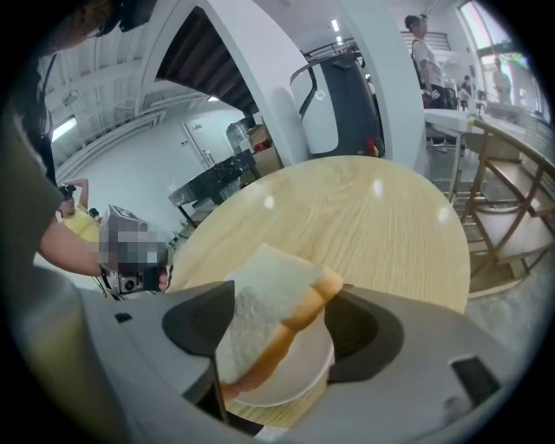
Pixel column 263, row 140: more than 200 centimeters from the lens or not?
no
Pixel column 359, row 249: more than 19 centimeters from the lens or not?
no
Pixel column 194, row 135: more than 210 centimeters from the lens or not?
yes
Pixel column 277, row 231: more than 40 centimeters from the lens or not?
no
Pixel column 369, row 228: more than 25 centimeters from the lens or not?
no
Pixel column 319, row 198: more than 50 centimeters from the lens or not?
no
